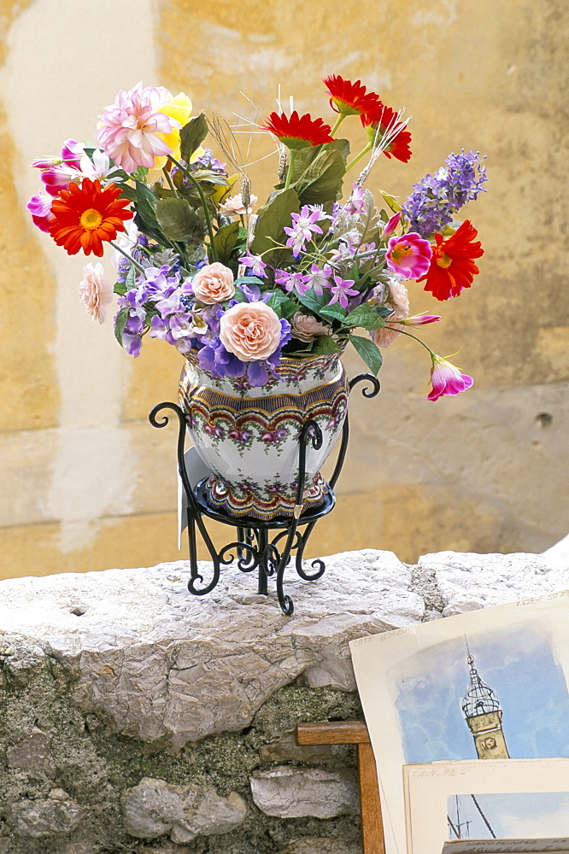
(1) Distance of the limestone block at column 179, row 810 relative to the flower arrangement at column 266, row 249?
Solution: 750 millimetres.
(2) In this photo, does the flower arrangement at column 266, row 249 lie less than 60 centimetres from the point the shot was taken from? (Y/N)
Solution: N.
